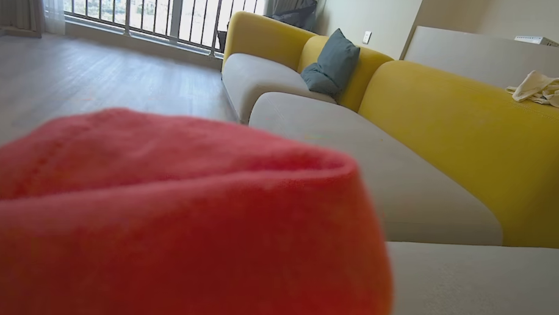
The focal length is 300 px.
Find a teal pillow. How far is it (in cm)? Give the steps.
Pixel: (338, 59)
Edge pixels: (315, 91), (352, 43)
Apparent span = √((352 - 315)² + (91 - 43)²) = 61 px
True span ≈ 32.5 cm
Depth = focal length · true span / apparent span = 300 · 32.5 / 61 = 159.8 cm
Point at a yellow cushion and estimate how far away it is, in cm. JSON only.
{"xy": [536, 159], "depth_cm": 81.1}
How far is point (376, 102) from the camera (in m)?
1.51
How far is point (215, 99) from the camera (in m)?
2.23
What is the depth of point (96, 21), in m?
2.87
